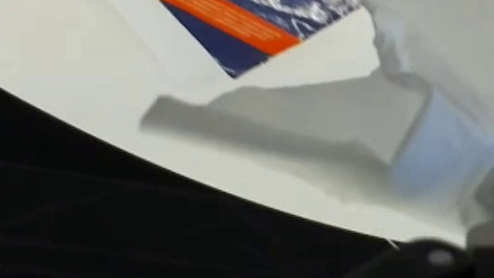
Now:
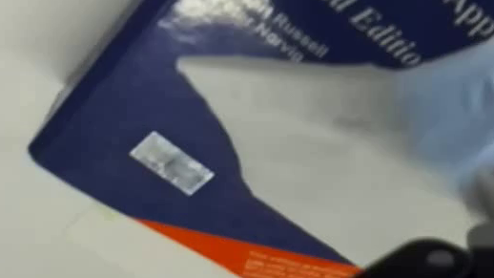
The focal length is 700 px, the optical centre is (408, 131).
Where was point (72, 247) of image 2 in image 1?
out of view
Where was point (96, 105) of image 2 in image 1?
out of view
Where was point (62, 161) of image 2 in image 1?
out of view
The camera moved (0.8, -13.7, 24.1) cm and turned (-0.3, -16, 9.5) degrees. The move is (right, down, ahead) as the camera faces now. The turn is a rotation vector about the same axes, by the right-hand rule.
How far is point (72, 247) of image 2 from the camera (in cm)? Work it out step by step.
In image 1: out of view, so can't triangulate
Depth ≈ 30.9 cm
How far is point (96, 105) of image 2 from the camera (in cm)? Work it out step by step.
In image 1: out of view, so can't triangulate
Depth ≈ 21.9 cm
